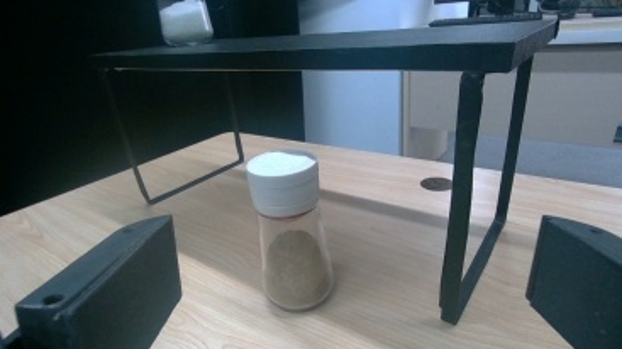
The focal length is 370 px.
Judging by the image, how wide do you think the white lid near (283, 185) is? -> roughly 0.061 m
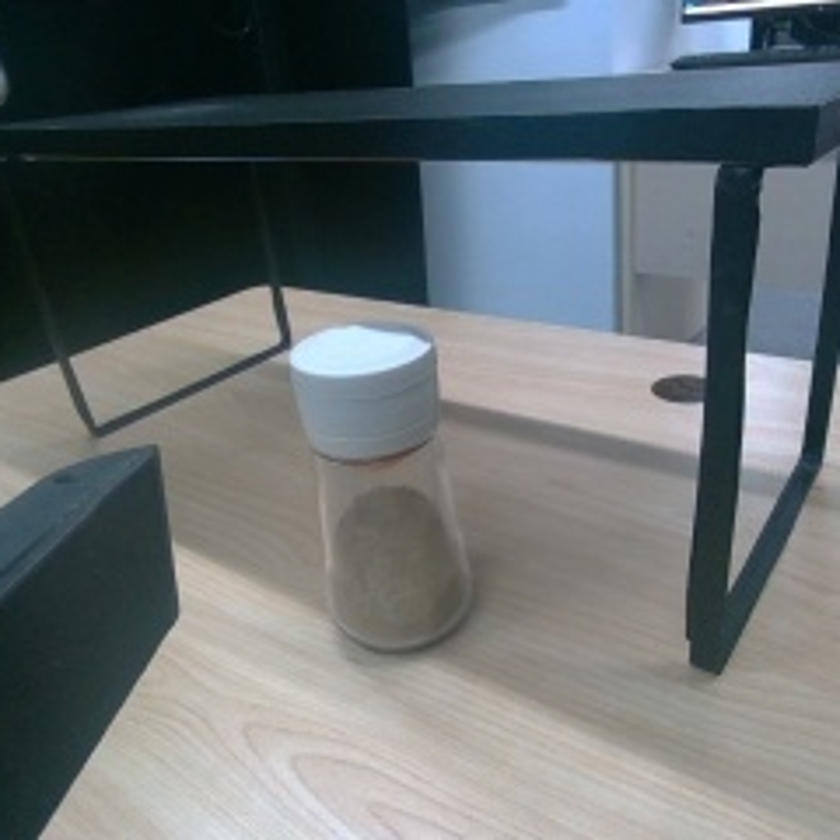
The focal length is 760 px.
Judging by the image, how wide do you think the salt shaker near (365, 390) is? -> roughly 0.060 m
